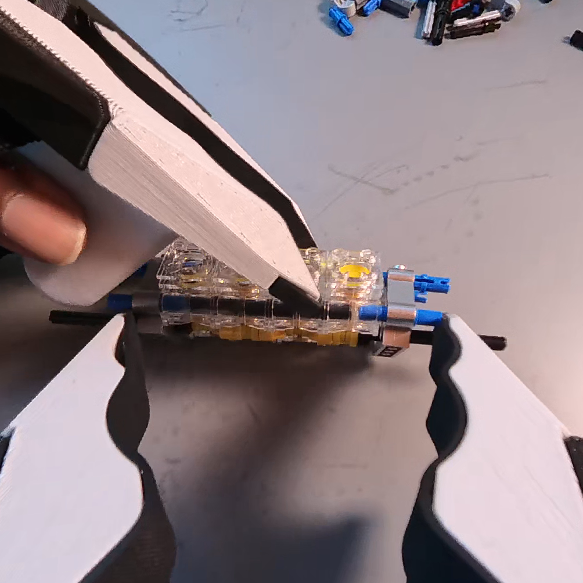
<question>Of the point at (132, 79) and the point at (369, 148), which sits deeper in the scene?</question>
<answer>The point at (369, 148)</answer>
<question>Based on this photo, what's the distance between the point at (132, 79) and the point at (369, 148)? Report lengths in millimeters.</question>
<answer>111 millimeters</answer>
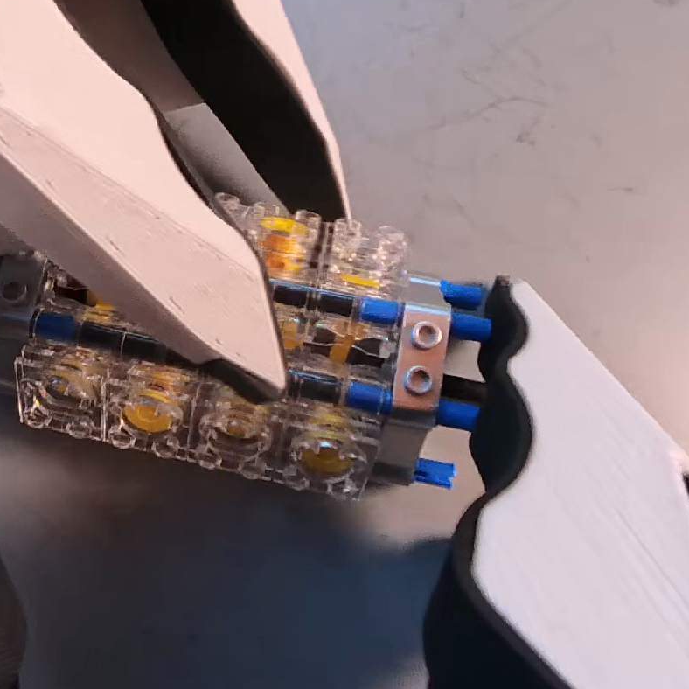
<question>Of the point at (428, 3) and the point at (363, 338), which sits deeper in the scene?</question>
<answer>The point at (428, 3)</answer>
<question>Based on this photo, what's the distance between the point at (302, 612) and the point at (363, 338)? Report lengths in millimeters.</question>
<answer>56 millimeters</answer>
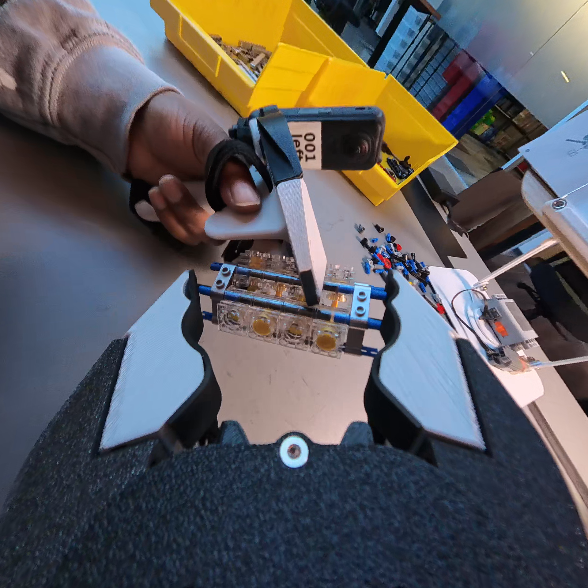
<question>Of the point at (240, 183) and the point at (495, 104), which sits deeper in the scene?</question>
<answer>The point at (495, 104)</answer>
<question>Based on this photo, what's the distance between the point at (492, 256) and the point at (240, 183)? Report lengths in millimeters.</question>
<answer>2216 millimeters</answer>
